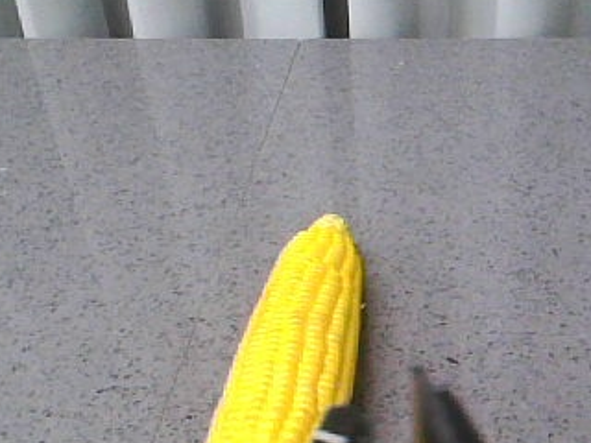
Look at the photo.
Operator: At what distance from the camera does the surface at [584, 111] appear?
Robot: 58.5 centimetres
Operator: Tell me how far into the scene the surface at [146, 412] sits, measured from the camera.
Robot: 39.8 centimetres
Operator: is the surface at [353, 436] further away than 20 centimetres from cam
Yes or no?
Robot: no
